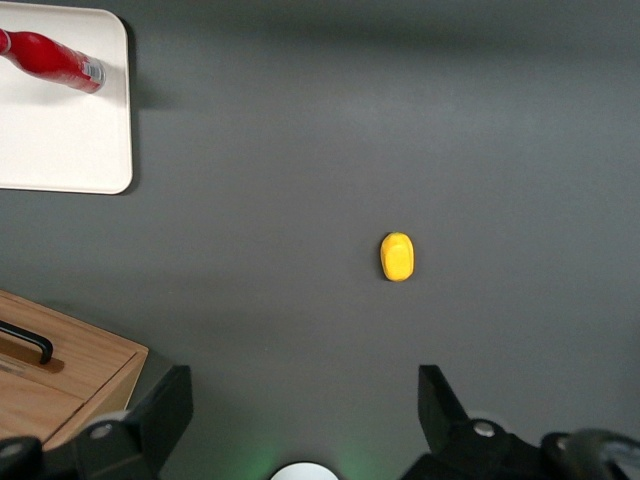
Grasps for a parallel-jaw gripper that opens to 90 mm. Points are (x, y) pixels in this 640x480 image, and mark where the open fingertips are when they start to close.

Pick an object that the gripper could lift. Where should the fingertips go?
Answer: [[373, 255], [415, 253]]

